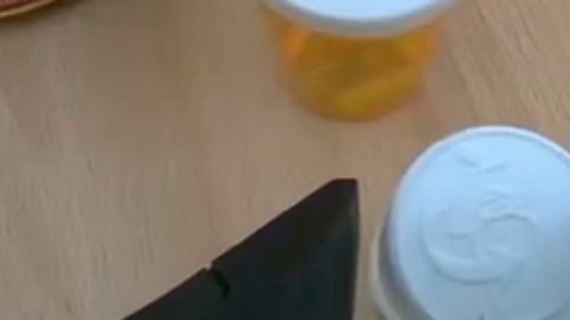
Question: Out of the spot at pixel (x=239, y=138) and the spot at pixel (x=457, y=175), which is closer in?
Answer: the spot at pixel (x=457, y=175)

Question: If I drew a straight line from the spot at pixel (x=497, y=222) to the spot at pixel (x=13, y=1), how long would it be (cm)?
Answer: approximately 12.8 centimeters

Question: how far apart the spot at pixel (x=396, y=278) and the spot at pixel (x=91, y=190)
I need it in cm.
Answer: approximately 9.8 centimeters

